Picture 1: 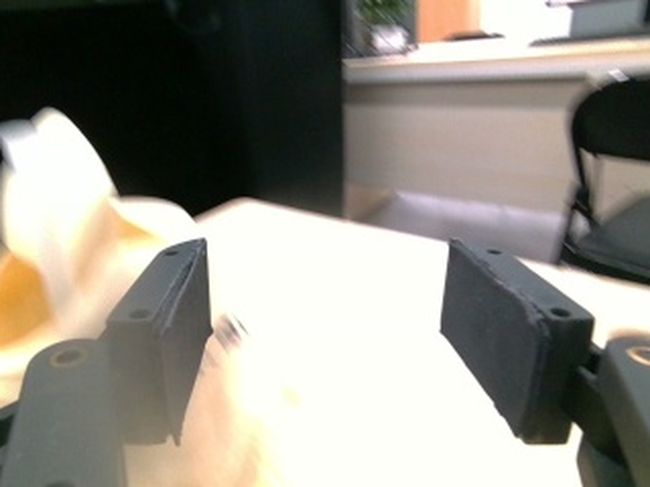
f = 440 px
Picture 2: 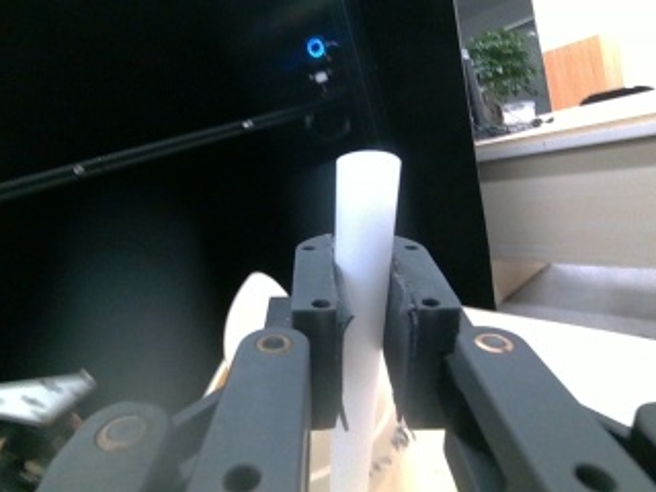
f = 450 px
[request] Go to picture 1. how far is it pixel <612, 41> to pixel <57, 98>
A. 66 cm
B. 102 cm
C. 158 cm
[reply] C. 158 cm
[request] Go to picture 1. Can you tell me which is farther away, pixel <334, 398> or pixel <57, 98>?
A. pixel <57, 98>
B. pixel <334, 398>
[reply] A. pixel <57, 98>
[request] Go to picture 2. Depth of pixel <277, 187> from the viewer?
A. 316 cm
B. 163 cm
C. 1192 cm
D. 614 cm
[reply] B. 163 cm
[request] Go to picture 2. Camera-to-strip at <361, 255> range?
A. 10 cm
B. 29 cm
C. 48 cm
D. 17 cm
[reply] A. 10 cm
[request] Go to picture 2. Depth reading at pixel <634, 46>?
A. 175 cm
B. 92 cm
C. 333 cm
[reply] C. 333 cm
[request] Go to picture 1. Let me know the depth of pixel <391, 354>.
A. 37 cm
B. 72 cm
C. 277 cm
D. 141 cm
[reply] A. 37 cm
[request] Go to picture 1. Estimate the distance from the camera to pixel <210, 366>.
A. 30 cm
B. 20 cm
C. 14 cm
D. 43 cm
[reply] B. 20 cm
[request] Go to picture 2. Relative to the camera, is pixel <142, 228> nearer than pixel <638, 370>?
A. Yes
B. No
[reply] B. No
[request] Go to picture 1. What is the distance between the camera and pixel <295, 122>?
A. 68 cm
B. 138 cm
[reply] B. 138 cm
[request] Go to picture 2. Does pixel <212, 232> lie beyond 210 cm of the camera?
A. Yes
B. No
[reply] B. No
